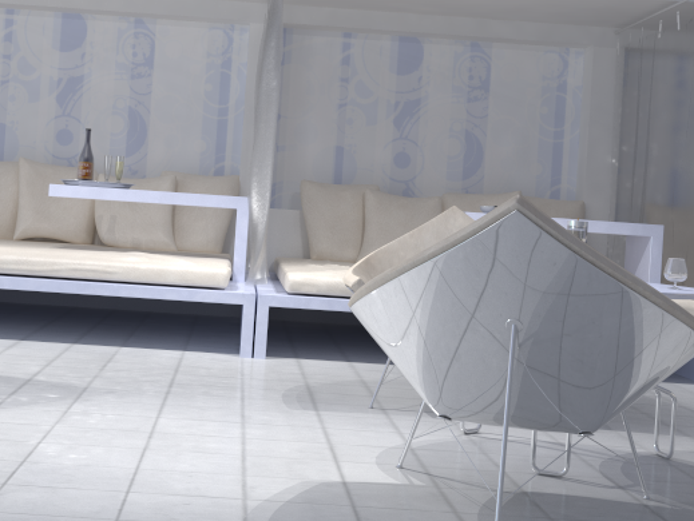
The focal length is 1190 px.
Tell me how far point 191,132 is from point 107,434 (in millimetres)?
4377

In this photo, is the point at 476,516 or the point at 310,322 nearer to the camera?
the point at 476,516

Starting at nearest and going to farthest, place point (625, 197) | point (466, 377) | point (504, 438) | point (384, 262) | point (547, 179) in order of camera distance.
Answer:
point (504, 438)
point (466, 377)
point (384, 262)
point (625, 197)
point (547, 179)

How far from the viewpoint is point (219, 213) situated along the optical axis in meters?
7.35

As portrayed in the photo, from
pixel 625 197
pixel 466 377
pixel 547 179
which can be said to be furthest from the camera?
pixel 547 179

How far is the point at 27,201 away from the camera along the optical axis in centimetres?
715

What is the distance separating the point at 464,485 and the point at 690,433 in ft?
4.78

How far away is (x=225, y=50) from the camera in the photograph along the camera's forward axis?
762 cm

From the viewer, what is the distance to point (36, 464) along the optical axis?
9.91ft

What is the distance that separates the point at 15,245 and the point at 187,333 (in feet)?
3.62

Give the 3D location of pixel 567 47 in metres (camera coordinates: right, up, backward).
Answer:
(1.44, 1.40, -7.81)

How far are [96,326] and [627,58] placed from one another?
11.9 ft

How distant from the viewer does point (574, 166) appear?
785cm

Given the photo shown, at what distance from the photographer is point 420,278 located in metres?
2.75

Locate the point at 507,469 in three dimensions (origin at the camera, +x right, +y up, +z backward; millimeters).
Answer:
(451, -589, -3441)

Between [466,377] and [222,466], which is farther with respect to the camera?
[222,466]

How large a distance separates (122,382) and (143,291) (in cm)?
102

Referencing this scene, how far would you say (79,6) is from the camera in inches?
288

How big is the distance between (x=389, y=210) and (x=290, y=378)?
265 cm

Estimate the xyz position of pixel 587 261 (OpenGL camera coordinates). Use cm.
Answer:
(52, 0, -262)

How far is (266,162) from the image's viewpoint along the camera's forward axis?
5585 millimetres

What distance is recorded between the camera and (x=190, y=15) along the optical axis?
291 inches

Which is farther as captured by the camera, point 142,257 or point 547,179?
point 547,179
